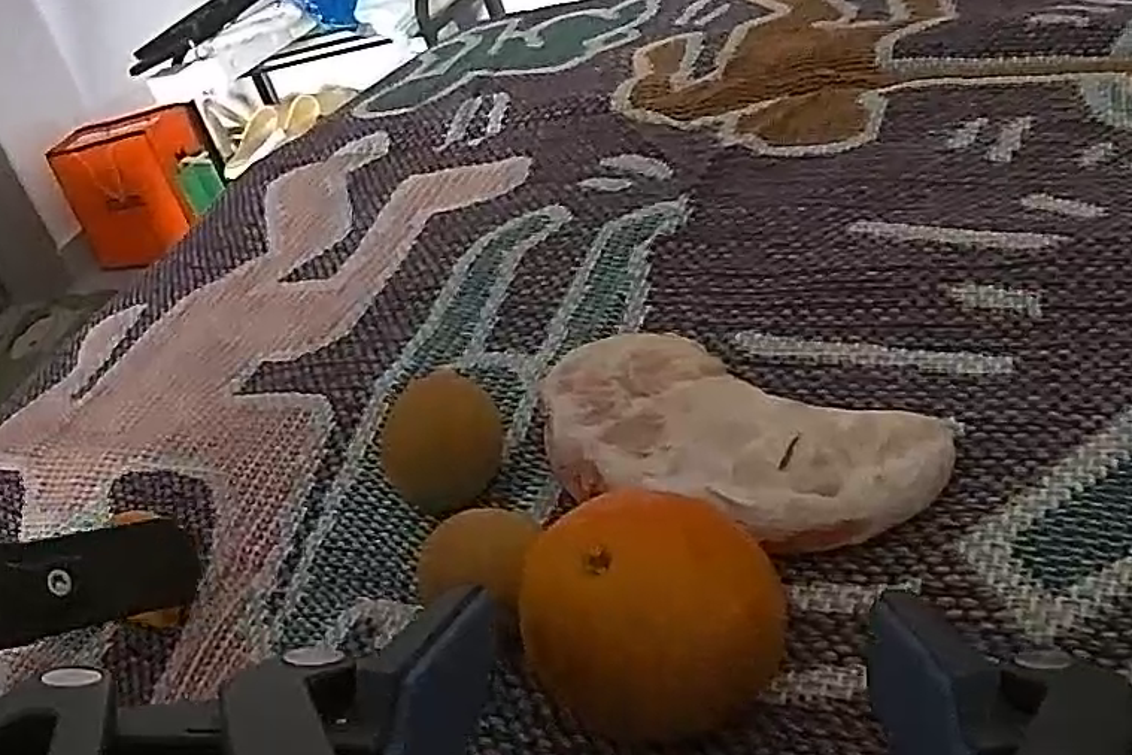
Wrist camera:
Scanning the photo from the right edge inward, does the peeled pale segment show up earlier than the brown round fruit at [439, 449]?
yes
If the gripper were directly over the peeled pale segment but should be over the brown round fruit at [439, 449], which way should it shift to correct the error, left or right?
left
